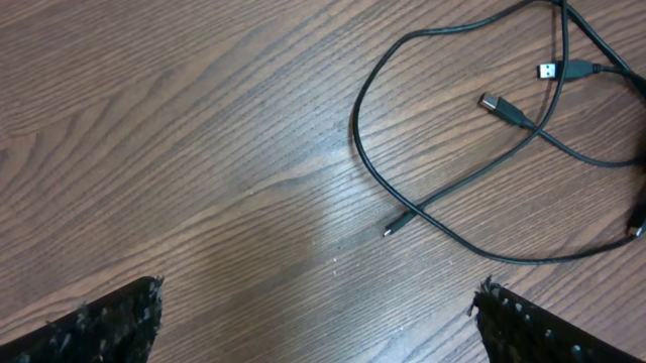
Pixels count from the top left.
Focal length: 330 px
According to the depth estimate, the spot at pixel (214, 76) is 10.7 inches from the camera.
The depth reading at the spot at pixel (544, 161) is 11.1 inches.
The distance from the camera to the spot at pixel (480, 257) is 10.9 inches.
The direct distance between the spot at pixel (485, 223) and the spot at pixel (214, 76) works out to 10.2 inches.
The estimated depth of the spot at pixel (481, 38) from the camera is 11.2 inches.
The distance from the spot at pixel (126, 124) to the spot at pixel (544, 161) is 13.9 inches.
